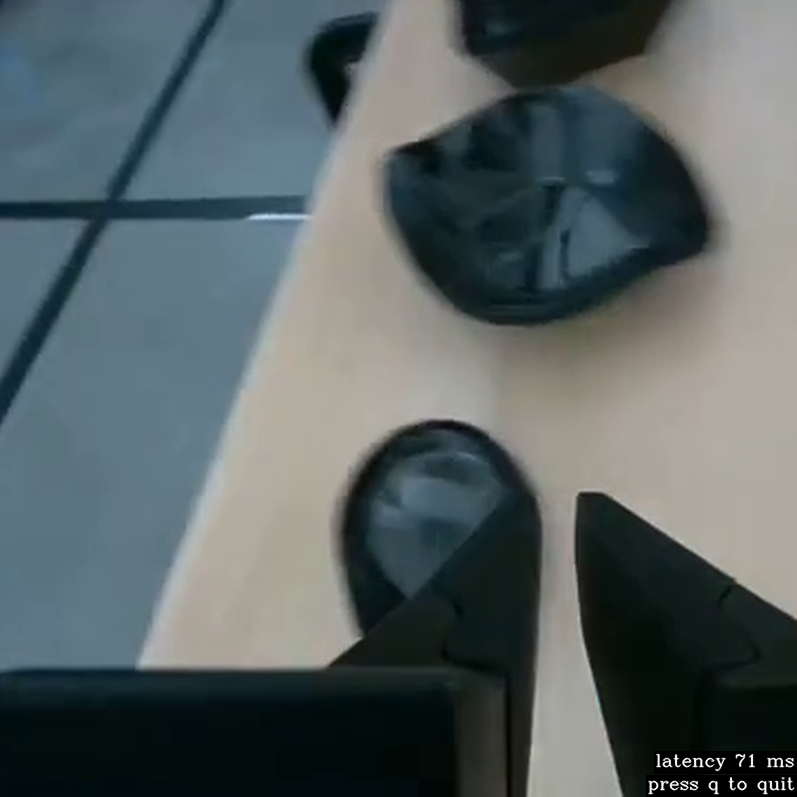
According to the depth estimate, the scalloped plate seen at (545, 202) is 0.224 meters from the camera.
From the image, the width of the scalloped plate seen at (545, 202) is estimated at 0.084 meters.
